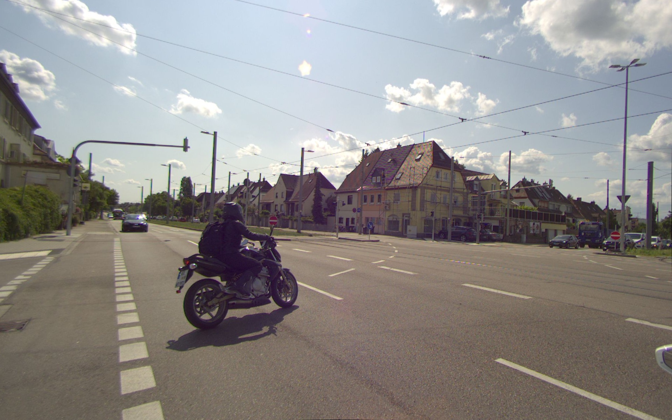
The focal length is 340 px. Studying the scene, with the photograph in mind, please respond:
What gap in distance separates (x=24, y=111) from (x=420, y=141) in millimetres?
44869

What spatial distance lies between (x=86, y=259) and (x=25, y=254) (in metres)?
2.65

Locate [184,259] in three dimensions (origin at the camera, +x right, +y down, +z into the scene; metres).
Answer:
(-1.90, 0.56, 4.27)

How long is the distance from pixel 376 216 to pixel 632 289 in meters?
40.9

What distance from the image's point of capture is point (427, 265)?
10840mm

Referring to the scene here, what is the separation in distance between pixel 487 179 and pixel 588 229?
45.2ft

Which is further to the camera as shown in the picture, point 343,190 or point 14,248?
point 343,190

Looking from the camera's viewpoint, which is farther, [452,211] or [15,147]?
[452,211]

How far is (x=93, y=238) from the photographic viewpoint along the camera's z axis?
16.4 meters

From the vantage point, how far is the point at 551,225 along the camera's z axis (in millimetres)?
52581

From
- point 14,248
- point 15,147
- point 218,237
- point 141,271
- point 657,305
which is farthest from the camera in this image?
point 15,147

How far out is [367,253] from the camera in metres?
13.5

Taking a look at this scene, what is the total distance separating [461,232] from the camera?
129ft

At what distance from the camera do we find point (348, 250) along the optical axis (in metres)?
14.7

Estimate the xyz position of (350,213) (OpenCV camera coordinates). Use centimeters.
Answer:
(191, 14, 5376)

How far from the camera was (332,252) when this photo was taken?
12.7 metres

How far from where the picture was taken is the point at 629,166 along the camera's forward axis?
23.0 meters

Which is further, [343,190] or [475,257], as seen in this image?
[343,190]

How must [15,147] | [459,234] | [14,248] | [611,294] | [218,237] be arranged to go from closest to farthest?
1. [218,237]
2. [611,294]
3. [14,248]
4. [15,147]
5. [459,234]

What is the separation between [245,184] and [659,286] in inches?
893

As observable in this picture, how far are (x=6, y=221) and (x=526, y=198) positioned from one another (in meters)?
69.8

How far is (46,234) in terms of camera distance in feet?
54.8

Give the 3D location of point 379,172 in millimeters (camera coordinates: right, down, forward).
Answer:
(5985, -5609, 50089)
